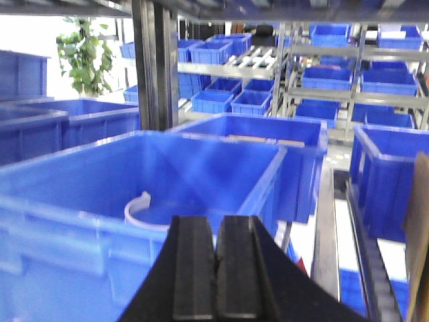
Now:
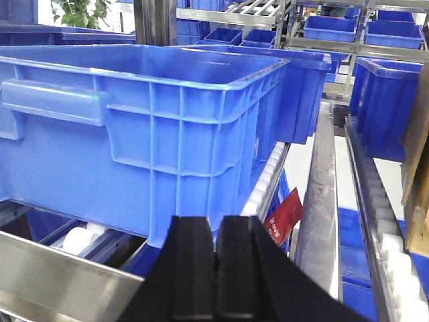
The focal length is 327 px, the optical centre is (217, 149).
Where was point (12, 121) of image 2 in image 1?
[17, 259]
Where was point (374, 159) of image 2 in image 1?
[377, 240]
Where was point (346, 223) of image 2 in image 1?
[356, 287]
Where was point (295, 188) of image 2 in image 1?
[300, 259]
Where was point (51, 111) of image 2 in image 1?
[55, 257]
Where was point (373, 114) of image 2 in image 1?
[373, 196]
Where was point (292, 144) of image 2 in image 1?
[294, 224]
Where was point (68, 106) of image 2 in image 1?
[72, 255]
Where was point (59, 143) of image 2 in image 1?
[62, 280]
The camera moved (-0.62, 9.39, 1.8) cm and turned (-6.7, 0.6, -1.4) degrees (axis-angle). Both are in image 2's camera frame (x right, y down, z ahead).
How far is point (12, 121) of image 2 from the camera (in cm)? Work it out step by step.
In image 1: (17, 259)
Lens distortion: small
Without the rotation = (17, 259) rotated by (6.7, -0.6, 1.4) degrees = (16, 214)
Parallax in y = 214 - 121 = 93 px
Pixels from centre = 214 - 149 = 65 px
Depth = (focal length · move down - pixels from centre · move ahead) / parallax = (327 · 9.39 - 65 · 1.8) / 93 = (3070.53 - 117) / 93 = 2953.53 / 93 = 31.8 cm
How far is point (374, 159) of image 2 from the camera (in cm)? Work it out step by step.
In image 1: (377, 240)
Lens distortion: small
Without the rotation = (377, 240) rotated by (6.7, -0.6, 1.4) degrees = (367, 203)
Parallax in y = 203 - 159 = 44 px
Pixels from centre = 203 - 149 = 54 px
Depth = (focal length · move down - pixels from centre · move ahead) / parallax = (327 · 9.39 - 54 · 1.8) / 44 = (3070.53 - 97.2) / 44 = 2973.33 / 44 = 67.6 cm
